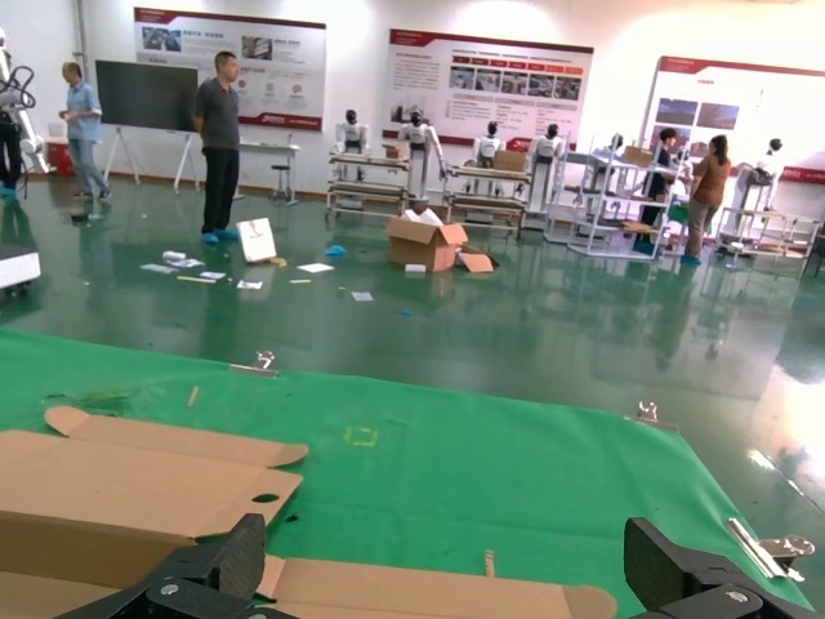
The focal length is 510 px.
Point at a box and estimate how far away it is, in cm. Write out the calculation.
Position in the image: (417, 244)
Edges: (389, 241), (455, 249)
Apparent size = sqrt((455 - 389)^2 + (249 - 241)^2) = 66 px
Real size ≈ 55.1 cm
Depth = focal length * real size / apparent size = 510 * 55.1 / 66 = 425.8 cm
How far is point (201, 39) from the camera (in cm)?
558.4
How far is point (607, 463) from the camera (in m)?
0.62
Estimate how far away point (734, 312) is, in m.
3.80
